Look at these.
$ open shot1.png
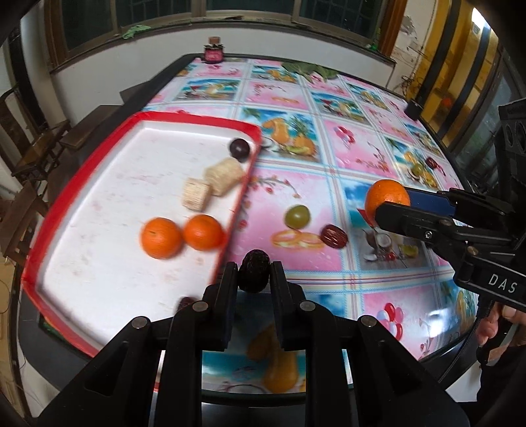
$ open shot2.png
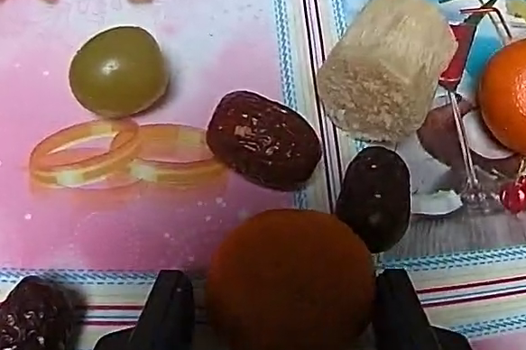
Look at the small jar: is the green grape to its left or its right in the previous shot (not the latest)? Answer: Right
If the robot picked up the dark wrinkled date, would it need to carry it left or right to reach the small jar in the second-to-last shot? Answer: Left
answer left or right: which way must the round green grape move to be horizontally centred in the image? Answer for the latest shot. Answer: Right
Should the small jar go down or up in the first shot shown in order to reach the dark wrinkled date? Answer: Down
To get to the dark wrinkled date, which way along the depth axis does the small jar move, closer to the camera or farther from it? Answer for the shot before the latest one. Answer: Closer
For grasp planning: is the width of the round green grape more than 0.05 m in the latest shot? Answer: No
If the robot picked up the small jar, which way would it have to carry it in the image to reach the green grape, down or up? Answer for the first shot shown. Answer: Down
